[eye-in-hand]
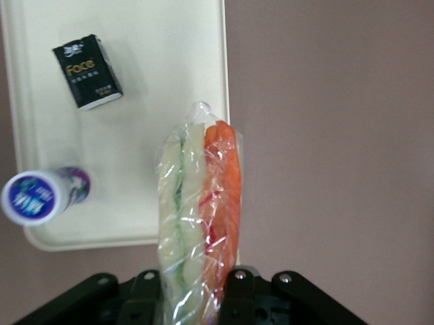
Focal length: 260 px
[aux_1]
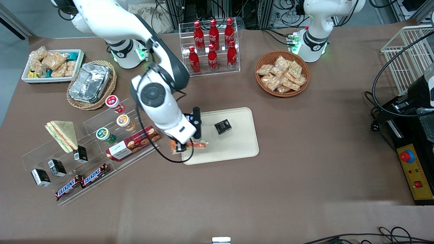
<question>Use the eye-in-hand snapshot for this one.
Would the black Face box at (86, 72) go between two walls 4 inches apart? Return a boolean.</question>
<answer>true</answer>
